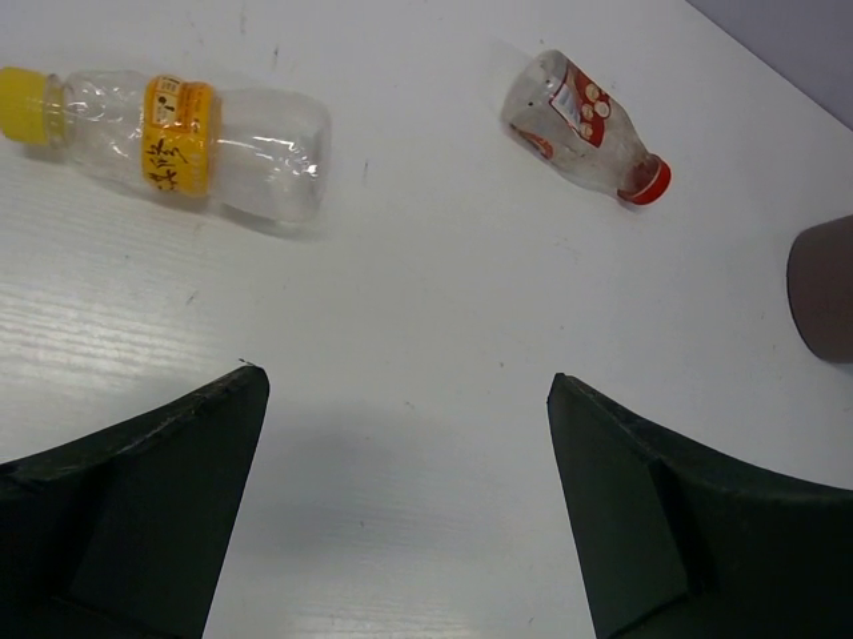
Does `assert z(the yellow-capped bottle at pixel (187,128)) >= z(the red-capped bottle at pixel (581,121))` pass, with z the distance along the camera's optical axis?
No

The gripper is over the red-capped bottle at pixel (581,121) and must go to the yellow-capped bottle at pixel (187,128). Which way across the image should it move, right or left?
Left

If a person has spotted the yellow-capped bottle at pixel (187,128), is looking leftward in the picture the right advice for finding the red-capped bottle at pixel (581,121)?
No

